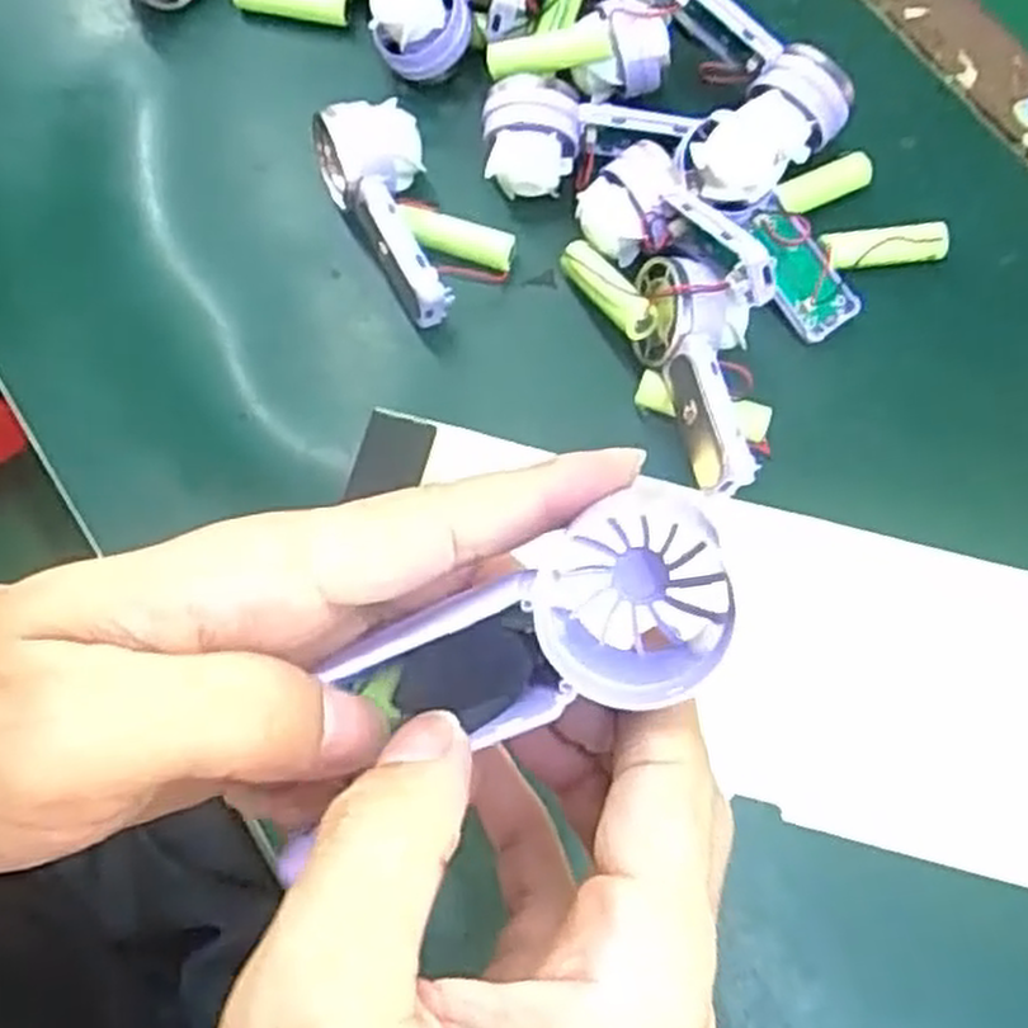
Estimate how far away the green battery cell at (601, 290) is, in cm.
38.0
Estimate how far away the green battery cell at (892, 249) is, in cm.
39.7
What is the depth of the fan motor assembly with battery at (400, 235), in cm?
39.1
